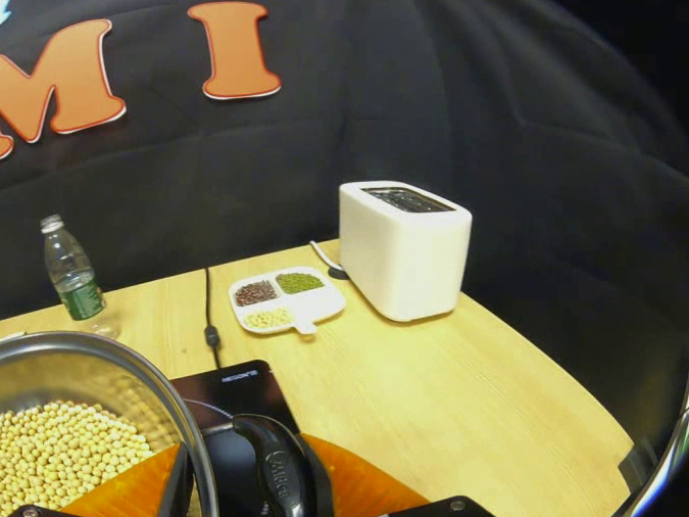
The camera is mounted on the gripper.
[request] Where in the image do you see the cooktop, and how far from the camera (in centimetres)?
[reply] x=226, y=383, 26.3 cm
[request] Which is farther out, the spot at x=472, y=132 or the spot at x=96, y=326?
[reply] the spot at x=472, y=132
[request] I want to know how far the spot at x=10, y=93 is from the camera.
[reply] 29.0 cm
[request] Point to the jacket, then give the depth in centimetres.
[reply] no jacket in view
